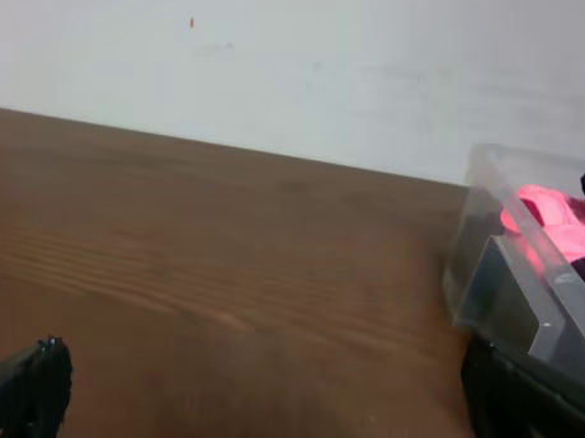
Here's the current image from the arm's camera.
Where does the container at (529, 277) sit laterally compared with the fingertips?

14.9 cm right.

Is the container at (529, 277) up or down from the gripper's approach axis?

Down.

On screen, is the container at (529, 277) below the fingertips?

No.

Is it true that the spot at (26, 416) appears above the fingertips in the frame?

No.

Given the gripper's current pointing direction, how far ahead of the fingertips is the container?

~11.3 cm.

